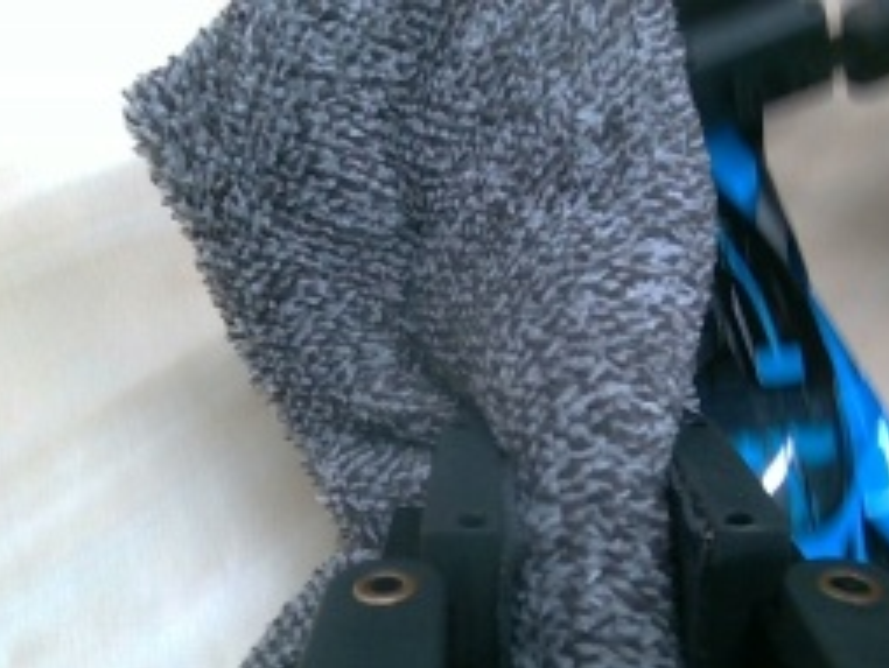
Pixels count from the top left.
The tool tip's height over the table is 48 mm.
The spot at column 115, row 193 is 0 mm above the table.
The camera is 147 mm above the table.
